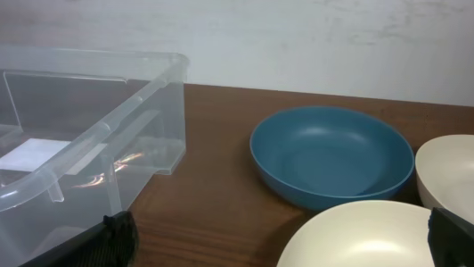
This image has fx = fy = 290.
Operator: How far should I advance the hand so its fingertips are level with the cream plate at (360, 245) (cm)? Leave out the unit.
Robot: 12.6
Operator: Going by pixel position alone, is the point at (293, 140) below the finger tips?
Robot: no
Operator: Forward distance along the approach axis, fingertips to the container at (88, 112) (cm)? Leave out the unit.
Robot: 32.6
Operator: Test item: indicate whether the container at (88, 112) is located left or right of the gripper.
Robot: left
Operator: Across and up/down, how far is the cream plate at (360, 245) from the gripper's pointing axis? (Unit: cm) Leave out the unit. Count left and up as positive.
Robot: -7.9, -14.7
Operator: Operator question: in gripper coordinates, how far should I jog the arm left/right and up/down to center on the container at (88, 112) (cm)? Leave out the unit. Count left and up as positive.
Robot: 28.5, -9.9
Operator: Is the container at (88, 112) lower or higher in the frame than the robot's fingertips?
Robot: higher
